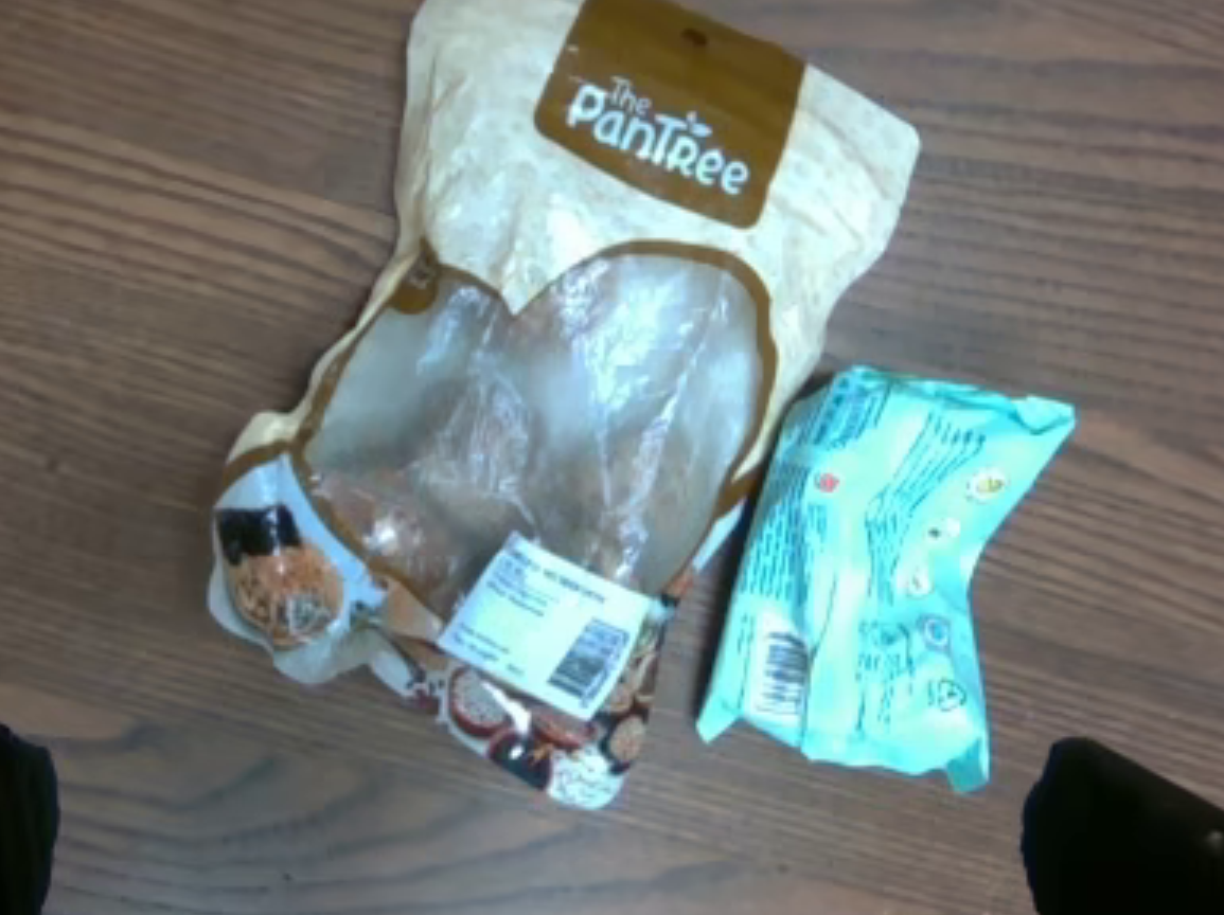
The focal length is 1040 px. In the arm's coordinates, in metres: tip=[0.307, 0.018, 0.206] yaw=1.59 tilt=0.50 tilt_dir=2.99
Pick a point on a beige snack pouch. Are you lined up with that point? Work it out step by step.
Beige snack pouch: at (475, 516)
Where the gripper would land: (463, 568)
Error right in the image ≈ 0.003 m
Error up in the image ≈ 0.015 m
Image right, in the arm's axes = (cos(yaw), sin(yaw)) = (cos(1.59), sin(1.59)) = (-0.019, 1.000)
Image up, in the arm's axes = (-sin(yaw), cos(yaw)) = (-1.000, -0.019)
Move = error right * image right + error up * image up = 0.003 * (-0.019, 1.000) + 0.015 * (-1.000, -0.019) = (-0.015, 0.003) m
New position = tip + move = (0.307, 0.018) + (-0.015, 0.003) = (0.292, 0.021) m
Distance to move = sqrt((-0.015)^2 + 0.003^2) = 0.015 m
Lined up (within 0.02 m)? 0.015 < 0.02, so yes
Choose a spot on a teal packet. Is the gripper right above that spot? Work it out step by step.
Teal packet: at (914, 459)
Where the gripper would land: (463, 568)
Error right in the image ≈ 0.125 m
Error up in the image ≈ 0.031 m
Image right, in the arm's axes = (cos(yaw), sin(yaw)) = (cos(1.59), sin(1.59)) = (-0.019, 1.000)
Image up, in the arm's axes = (-sin(yaw), cos(yaw)) = (-1.000, -0.019)
Move = error right * image right + error up * image up = 0.125 * (-0.019, 1.000) + 0.031 * (-1.000, -0.019) = (-0.033, 0.124) m
New position = tip + move = (0.307, 0.018) + (-0.033, 0.124) = (0.274, 0.142) m
Distance to move = sqrt((-0.033)^2 + 0.124^2) = 0.128 m
Lined up (within 0.02 m)? 0.128 >= 0.02, so no
